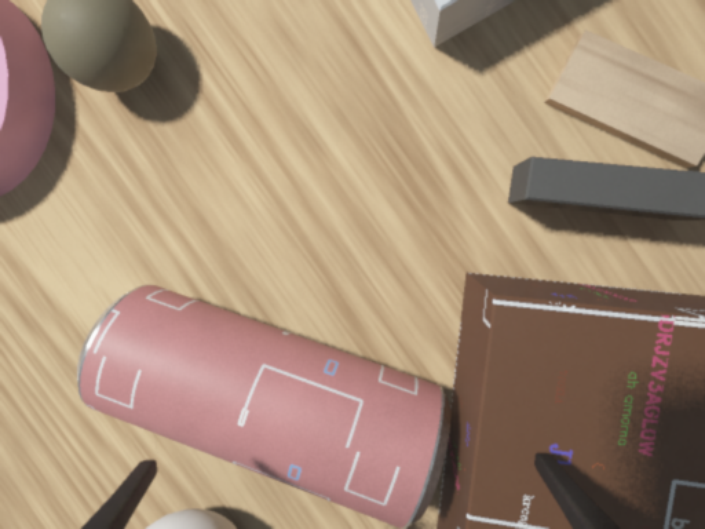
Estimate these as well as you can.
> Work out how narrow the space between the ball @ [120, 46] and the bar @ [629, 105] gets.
16.0 cm
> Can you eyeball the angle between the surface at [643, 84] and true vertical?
90°
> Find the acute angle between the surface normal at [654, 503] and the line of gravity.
0°
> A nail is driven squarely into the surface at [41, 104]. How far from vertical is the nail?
90°
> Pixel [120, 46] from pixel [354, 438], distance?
16.7 cm
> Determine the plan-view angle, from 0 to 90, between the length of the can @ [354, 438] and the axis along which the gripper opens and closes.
18°
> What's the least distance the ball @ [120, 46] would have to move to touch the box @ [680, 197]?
15.4 cm
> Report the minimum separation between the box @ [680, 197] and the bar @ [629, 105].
0.6 cm
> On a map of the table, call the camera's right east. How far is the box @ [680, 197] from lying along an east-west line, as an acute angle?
6°
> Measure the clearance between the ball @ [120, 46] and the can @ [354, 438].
8.1 cm
